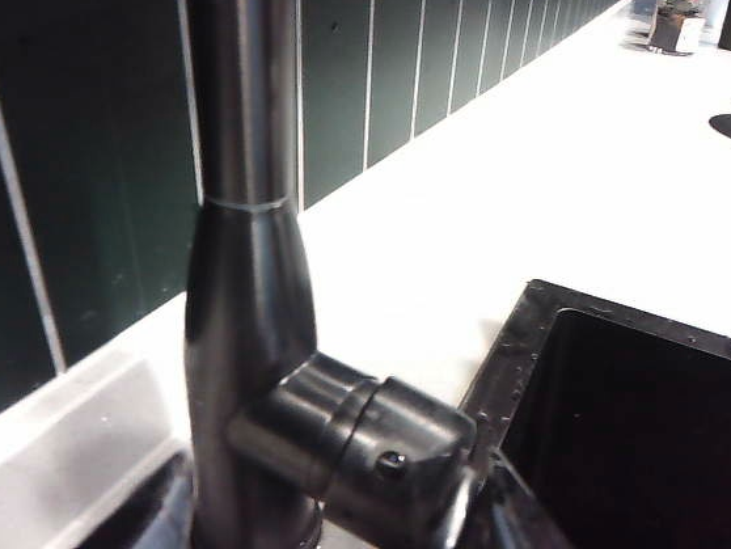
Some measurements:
Where does the faucet seen at [298, 431] sit, left or right, with respect to the gripper?
left

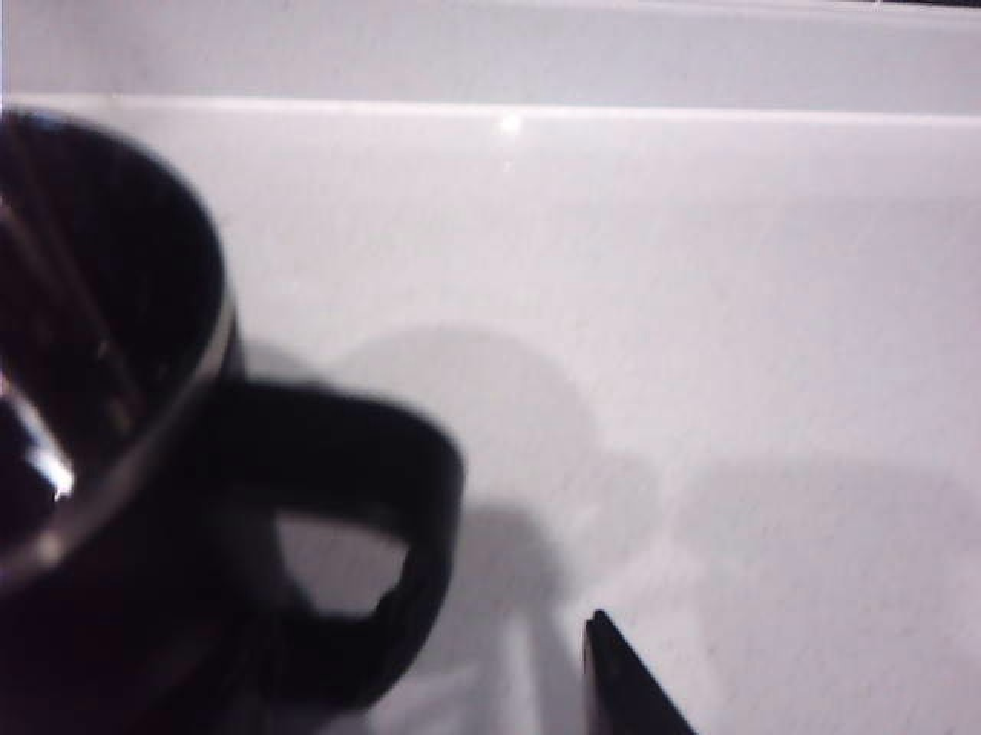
Where does the dark mug seen at [155, 616] sit, left or right, with respect to the gripper?
left

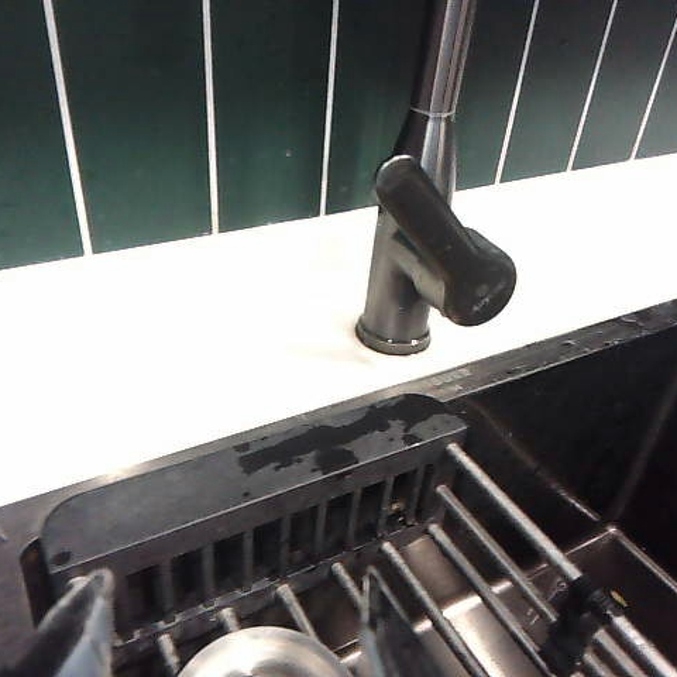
Where does the lever handle seen at [476, 271] sit, left or right, with respect to the gripper?
right

